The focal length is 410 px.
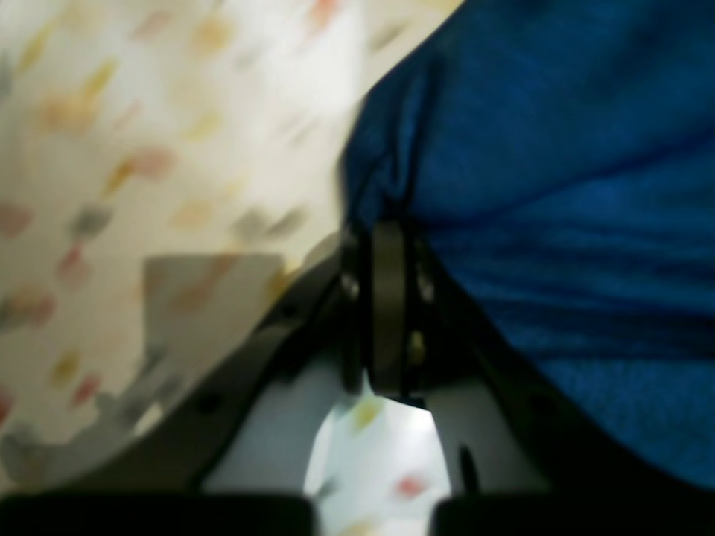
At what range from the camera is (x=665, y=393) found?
10.9 cm

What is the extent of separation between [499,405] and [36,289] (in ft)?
0.483

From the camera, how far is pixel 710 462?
0.108 metres

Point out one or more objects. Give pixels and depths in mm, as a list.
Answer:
- t-shirt (603,185): 109 mm
- table (82,150): 133 mm

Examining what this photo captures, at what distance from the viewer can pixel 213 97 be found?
12.9cm

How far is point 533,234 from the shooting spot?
0.112m

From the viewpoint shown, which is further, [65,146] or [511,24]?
[65,146]

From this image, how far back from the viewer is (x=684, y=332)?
109 mm

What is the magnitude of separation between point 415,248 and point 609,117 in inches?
2.58

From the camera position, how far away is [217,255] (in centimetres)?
13.0

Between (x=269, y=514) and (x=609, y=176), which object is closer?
(x=269, y=514)

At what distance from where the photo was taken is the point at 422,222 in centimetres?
11.3

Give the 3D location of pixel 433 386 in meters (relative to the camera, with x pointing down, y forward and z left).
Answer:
(0.027, 0.091, -0.017)

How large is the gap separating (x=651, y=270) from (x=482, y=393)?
0.252ft

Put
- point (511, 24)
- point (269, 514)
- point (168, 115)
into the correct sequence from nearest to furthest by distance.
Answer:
point (269, 514), point (511, 24), point (168, 115)

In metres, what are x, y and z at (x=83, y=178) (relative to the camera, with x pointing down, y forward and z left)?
(-0.029, 0.134, 0.087)

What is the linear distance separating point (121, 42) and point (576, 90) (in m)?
0.137

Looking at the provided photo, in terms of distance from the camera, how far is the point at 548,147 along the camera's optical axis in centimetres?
10.9
